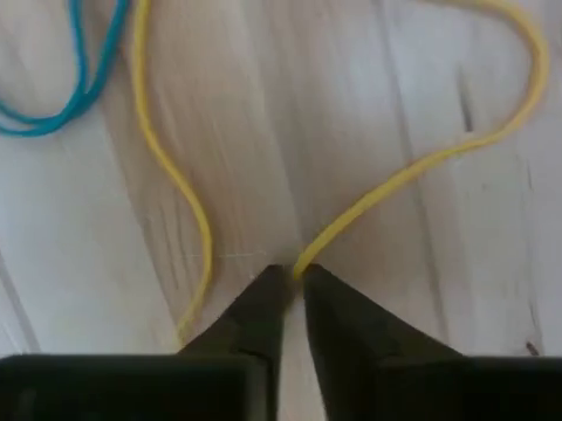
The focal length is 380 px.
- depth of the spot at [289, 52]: 8.8 cm
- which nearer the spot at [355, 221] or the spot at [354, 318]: the spot at [354, 318]
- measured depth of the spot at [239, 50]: 8.8 cm
